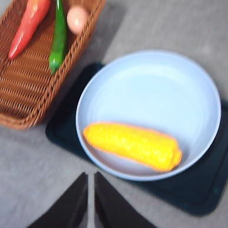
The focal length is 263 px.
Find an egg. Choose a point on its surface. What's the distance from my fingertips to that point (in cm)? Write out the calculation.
Where the fingertips would meet: pixel (91, 179), depth ≈ 12.3 cm
Egg: pixel (77, 19), depth ≈ 47.0 cm
Forward = object depth - fingertip depth = 47.0 - 12.3 = 34.7 cm
Right of the fingertips ≈ -2.2 cm
Down from the fingertips ≈ -20.2 cm
Distance = sqrt(forward^2 + right^2 + down^2) = sqrt(34.7^2 + (-2.2)^2 + (-20.2)^2) = 40.2 cm
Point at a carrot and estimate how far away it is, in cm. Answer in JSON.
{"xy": [29, 20], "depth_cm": 50.1}
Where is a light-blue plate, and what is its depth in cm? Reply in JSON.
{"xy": [149, 87], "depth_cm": 41.3}
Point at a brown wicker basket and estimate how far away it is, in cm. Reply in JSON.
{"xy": [8, 87], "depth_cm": 48.8}
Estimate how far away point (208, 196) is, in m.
0.323
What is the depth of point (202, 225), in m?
0.315
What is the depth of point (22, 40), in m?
0.501
